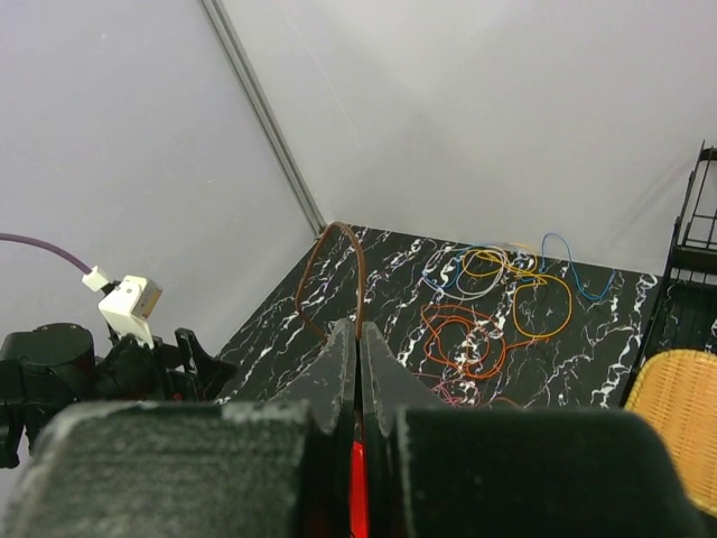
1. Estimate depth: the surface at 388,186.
It's 95.2 centimetres away.
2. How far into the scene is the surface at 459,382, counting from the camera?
Roughly 71.6 centimetres from the viewpoint.
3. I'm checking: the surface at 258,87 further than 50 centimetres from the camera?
yes
